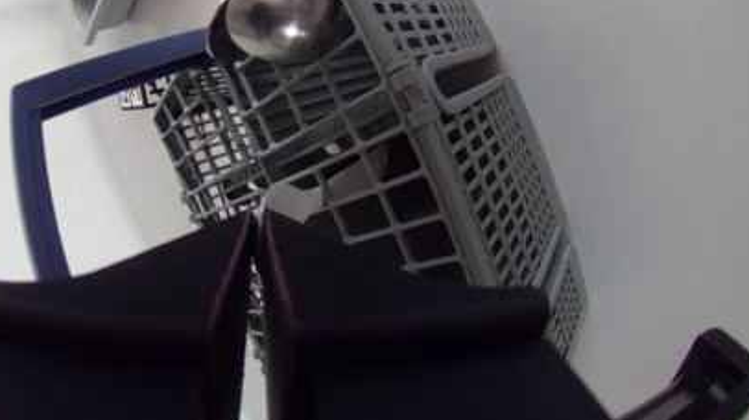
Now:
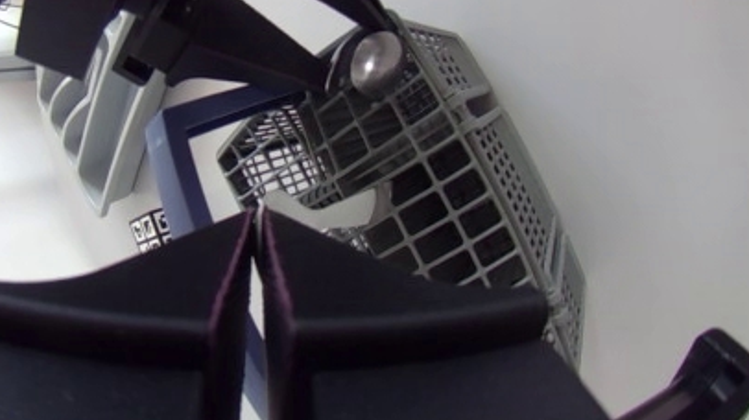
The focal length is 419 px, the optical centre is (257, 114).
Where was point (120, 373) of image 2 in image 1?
on the gripper
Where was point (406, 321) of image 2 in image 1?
on the gripper
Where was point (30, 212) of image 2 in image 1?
[19, 33]
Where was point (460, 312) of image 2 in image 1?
on the gripper
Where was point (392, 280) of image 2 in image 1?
on the gripper
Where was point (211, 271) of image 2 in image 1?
on the gripper
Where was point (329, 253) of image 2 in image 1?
on the gripper
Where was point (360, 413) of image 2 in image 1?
on the gripper
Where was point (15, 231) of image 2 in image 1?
out of view
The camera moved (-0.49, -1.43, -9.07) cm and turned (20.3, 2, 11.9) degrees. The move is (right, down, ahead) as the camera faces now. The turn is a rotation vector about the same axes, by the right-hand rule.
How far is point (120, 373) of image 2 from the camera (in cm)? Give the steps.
Same point in image 1: it moves with the camera, so can't triangulate
Depth: about 3.6 cm
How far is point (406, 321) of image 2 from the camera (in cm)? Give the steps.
Same point in image 1: it moves with the camera, so can't triangulate
Depth: about 3.7 cm
